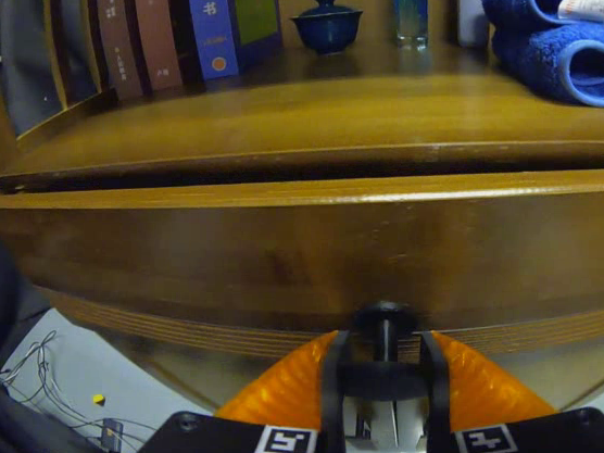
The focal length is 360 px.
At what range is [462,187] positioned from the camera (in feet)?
0.293

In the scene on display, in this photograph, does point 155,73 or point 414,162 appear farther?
point 155,73

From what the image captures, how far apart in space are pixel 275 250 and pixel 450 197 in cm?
5.6

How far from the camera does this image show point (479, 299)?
0.111 m

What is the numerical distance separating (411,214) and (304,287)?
0.160 ft

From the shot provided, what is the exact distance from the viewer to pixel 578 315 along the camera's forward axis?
0.360ft

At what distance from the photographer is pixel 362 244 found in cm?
10.5

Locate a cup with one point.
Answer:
(327, 24)

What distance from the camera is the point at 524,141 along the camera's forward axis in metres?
0.098

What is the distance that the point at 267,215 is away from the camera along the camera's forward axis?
0.104 metres

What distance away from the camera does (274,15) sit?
375 millimetres

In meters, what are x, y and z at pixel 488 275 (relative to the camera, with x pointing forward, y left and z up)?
(0.103, -0.059, -0.020)

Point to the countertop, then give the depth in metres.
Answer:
(359,109), 0.148 metres

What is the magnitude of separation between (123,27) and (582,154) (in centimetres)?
37.0

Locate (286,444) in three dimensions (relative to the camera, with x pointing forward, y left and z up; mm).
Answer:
(66, 7, -56)

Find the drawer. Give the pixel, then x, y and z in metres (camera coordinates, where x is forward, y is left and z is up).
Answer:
(391, 249), at (0.103, -0.026, -0.008)

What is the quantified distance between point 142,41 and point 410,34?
0.274 m

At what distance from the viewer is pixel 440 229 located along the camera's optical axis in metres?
0.095

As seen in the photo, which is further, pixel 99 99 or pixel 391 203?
pixel 99 99

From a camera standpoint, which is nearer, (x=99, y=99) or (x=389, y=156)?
(x=389, y=156)
